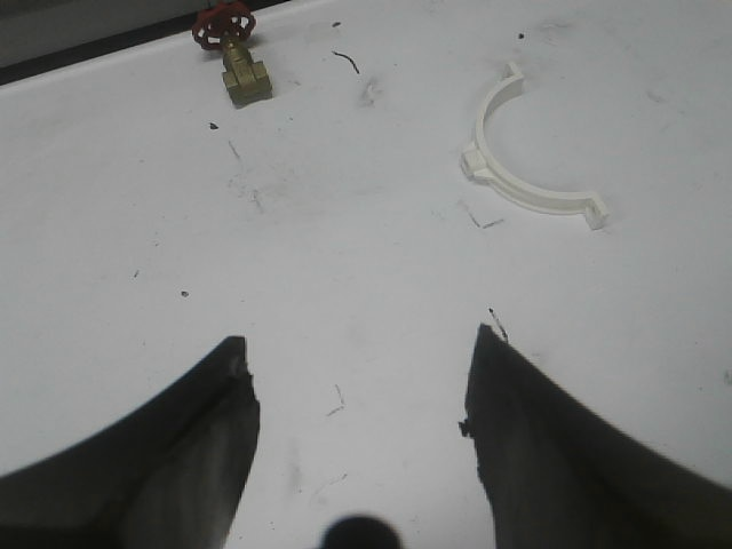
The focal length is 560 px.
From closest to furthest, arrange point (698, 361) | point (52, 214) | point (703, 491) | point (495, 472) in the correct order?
1. point (703, 491)
2. point (495, 472)
3. point (698, 361)
4. point (52, 214)

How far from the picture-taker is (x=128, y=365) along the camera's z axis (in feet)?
1.172

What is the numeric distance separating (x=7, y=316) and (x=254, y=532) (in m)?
0.218

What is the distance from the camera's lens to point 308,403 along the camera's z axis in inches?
13.54

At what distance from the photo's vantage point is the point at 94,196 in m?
0.418

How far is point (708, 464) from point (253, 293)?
29.3 cm

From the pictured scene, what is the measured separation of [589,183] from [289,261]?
22.5cm

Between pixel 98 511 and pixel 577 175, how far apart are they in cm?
40.7

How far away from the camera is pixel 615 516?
66mm

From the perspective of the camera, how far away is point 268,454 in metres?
0.330

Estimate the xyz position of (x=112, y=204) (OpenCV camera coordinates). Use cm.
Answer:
(-18.7, -3.3, 41.4)

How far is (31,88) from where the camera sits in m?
0.467

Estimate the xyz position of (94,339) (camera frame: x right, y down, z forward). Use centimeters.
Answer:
(-17.7, 5.8, 36.6)

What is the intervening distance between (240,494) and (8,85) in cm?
48.8

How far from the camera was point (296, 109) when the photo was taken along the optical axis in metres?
0.452

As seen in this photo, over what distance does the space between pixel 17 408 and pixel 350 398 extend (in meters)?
0.204

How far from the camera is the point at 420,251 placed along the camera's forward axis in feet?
1.281

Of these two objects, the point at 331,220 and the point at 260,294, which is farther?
the point at 331,220

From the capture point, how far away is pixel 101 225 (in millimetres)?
406

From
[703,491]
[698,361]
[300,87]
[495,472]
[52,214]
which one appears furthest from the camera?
[300,87]

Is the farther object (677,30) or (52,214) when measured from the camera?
(677,30)

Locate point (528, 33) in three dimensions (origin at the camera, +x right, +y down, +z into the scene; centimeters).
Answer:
(13.9, -18.5, 48.5)

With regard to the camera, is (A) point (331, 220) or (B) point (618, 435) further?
(A) point (331, 220)
